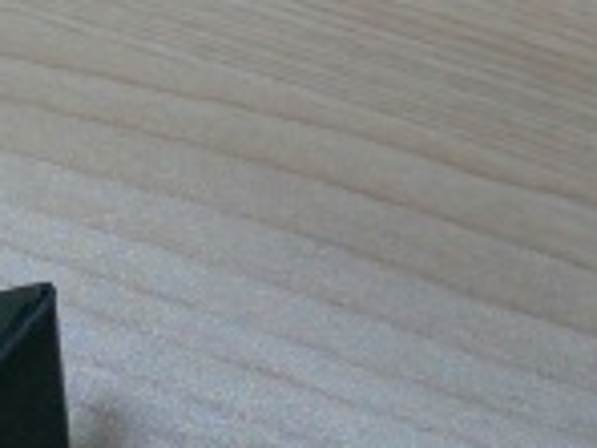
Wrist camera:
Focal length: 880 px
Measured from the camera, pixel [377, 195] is 121 mm away.
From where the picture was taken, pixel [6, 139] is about 128 mm away.
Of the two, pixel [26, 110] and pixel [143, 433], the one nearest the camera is pixel [143, 433].
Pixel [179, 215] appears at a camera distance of 120 mm.
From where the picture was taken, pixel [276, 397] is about 106 mm away.
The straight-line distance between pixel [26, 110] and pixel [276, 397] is 58 mm.
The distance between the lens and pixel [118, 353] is 110 mm.
